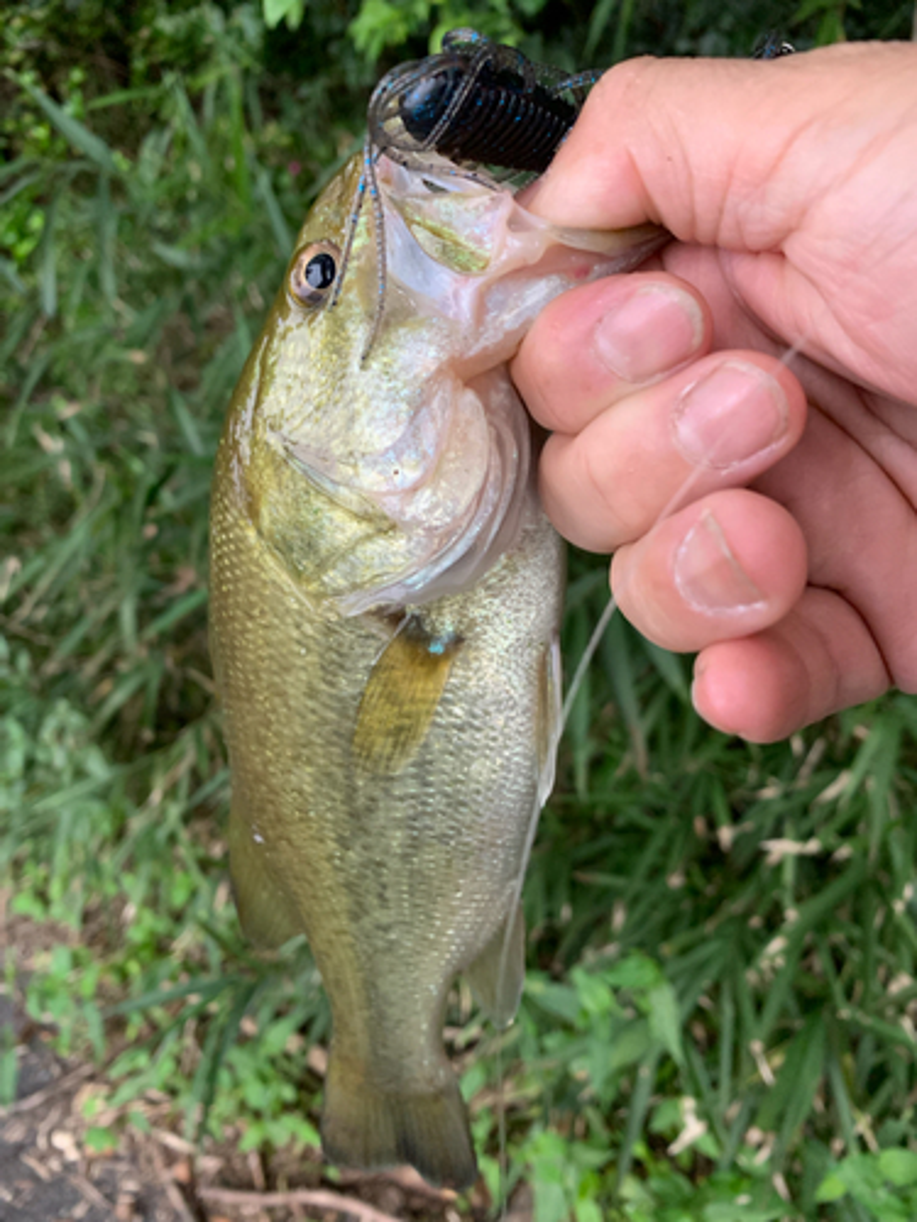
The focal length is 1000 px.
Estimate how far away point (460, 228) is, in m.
0.144
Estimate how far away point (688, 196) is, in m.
0.147
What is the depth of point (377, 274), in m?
0.150
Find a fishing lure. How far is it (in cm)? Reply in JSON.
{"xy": [460, 125], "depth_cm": 13.2}
